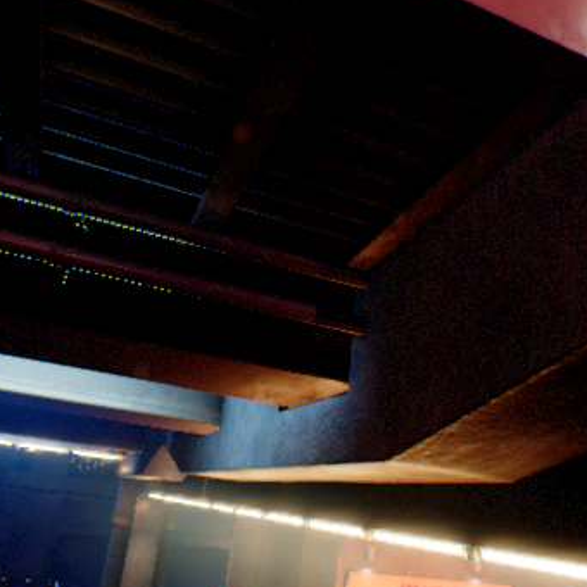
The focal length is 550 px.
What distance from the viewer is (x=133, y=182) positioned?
18.8ft

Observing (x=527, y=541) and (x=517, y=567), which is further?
(x=517, y=567)

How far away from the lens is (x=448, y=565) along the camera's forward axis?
20051 millimetres

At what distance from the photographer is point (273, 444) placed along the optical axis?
7.74m

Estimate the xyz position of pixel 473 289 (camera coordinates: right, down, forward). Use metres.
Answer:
(1.41, -0.03, 4.34)

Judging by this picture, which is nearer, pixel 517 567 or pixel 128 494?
pixel 517 567

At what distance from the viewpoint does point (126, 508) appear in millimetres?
29034

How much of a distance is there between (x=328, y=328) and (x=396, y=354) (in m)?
1.10

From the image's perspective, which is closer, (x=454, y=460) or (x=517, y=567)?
(x=454, y=460)

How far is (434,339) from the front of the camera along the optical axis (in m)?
4.69

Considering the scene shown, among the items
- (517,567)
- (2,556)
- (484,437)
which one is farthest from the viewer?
(2,556)

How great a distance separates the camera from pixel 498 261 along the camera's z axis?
4148mm

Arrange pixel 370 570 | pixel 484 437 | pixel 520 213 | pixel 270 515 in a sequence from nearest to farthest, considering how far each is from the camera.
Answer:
pixel 520 213
pixel 484 437
pixel 270 515
pixel 370 570

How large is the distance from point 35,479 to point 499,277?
40499 millimetres

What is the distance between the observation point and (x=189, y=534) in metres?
40.5

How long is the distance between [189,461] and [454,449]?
29.7 ft

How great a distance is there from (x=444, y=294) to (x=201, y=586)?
44.5 metres

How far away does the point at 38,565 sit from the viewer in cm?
3606

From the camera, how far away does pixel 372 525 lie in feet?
25.0

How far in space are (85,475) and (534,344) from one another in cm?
4107

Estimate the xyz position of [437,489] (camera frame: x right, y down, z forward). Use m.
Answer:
(1.67, 2.29, 6.51)

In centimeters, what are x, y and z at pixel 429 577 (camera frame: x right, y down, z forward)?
(469, 987, 1945)

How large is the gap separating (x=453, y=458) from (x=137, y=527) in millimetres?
27652
